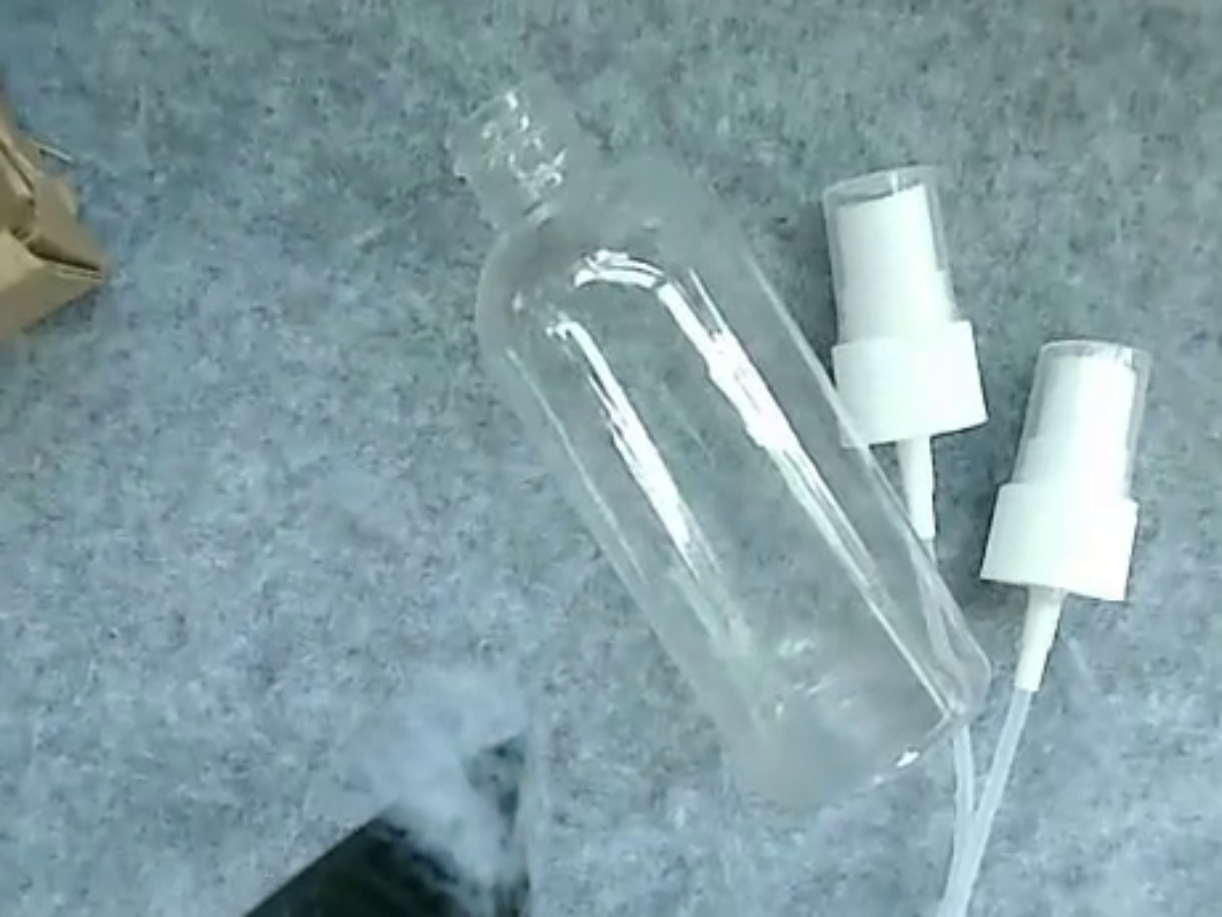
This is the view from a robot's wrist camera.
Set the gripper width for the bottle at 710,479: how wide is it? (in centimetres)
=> 4.8
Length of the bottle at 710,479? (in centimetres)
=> 13.4
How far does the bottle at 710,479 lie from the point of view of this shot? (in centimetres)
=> 20.4
